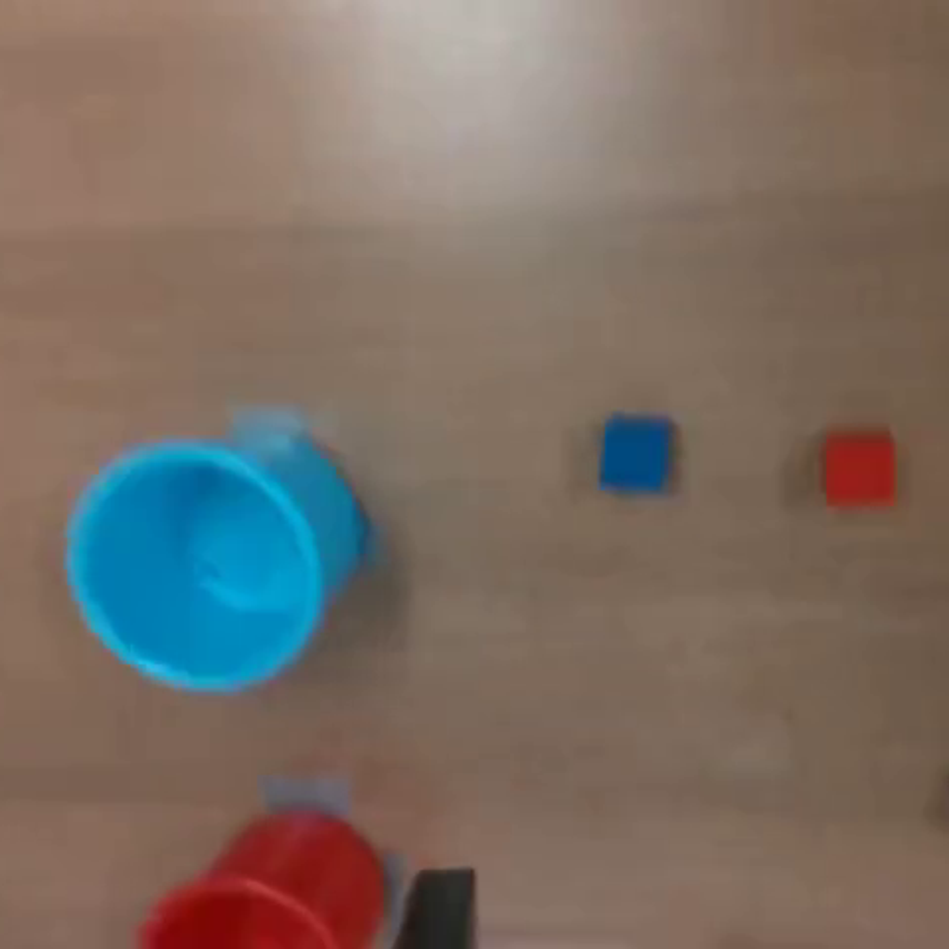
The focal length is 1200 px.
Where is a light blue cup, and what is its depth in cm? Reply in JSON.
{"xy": [210, 548], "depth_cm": 53.5}
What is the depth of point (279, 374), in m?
0.518
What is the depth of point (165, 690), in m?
0.560
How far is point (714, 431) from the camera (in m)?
0.498
